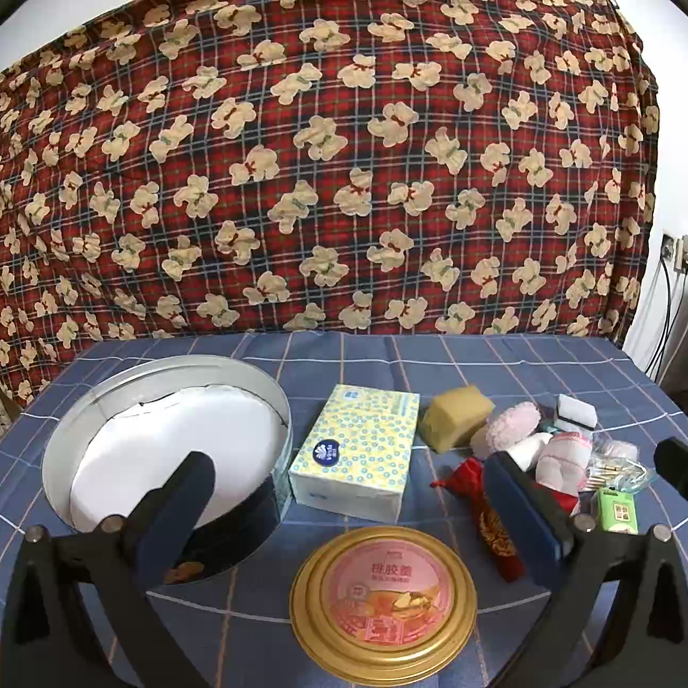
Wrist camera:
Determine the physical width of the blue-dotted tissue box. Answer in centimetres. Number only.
8.9
